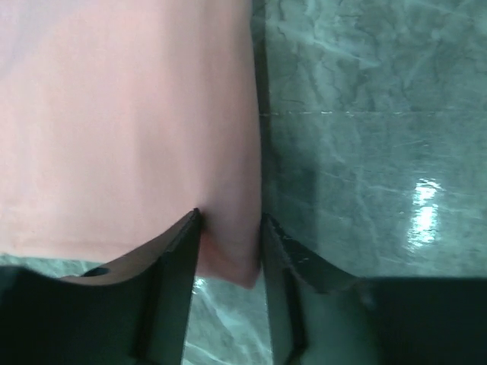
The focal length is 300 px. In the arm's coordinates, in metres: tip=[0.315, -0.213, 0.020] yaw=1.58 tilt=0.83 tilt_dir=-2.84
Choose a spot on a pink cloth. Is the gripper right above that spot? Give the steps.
Pink cloth: pixel (129, 115)
Spot straight below the gripper: (230, 219)
Error right in the image ≈ -0.059 m
Error up in the image ≈ 0.053 m
Image right, in the arm's axes = (cos(yaw), sin(yaw)) = (cos(1.58), sin(1.58)) = (-0.009, 1.000)
Image up, in the arm's axes = (-sin(yaw), cos(yaw)) = (-1.000, -0.009)
Move = error right · image right + error up · image up = -0.059 · (-0.009, 1.000) + 0.053 · (-1.000, -0.009) = (-0.052, -0.059) m
New position = tip + move = (0.315, -0.213) + (-0.052, -0.059) = (0.263, -0.272) m
Distance to move = √((-0.052)² + (-0.059)²) = 0.079 m
Lined up (within 0.02 m)? 0.079 ≥ 0.02, so no
